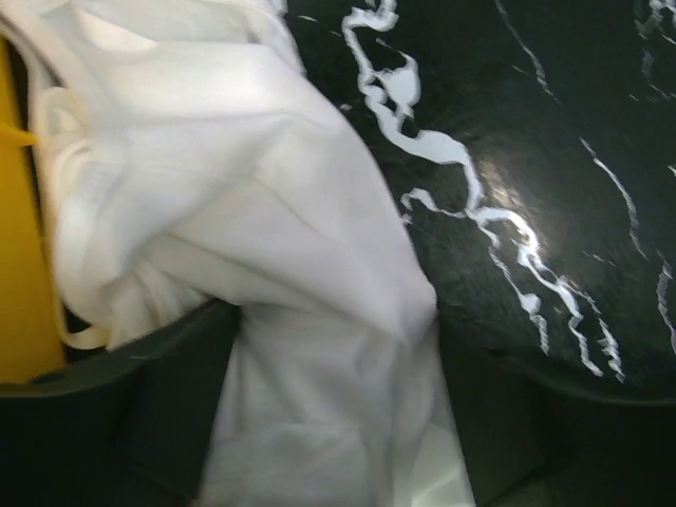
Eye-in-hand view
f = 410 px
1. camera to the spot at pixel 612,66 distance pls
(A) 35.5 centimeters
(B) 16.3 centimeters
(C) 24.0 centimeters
(B)
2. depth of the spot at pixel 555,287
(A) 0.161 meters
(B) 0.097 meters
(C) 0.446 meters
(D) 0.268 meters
(A)
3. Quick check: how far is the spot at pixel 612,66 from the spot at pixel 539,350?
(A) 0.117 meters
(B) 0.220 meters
(A)
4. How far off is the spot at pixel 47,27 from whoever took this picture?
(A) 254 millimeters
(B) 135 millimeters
(B)
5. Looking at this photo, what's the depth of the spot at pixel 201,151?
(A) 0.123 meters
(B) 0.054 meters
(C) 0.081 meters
(A)
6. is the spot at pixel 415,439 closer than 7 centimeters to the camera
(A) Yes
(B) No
(B)
